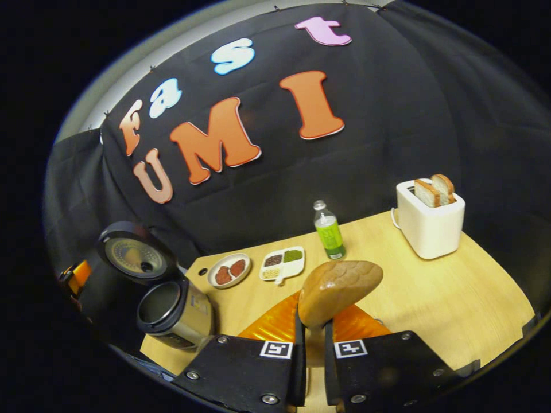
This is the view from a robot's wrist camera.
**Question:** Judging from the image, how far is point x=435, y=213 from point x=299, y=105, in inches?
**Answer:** 22.0 in.

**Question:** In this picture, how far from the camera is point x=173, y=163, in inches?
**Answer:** 28.5 in.

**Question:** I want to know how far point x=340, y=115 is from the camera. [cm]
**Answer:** 53.3 cm.

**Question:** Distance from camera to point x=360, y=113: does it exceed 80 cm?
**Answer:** No.

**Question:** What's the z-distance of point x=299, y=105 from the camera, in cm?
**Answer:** 54.6 cm.

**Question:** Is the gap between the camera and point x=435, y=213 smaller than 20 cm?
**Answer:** No.

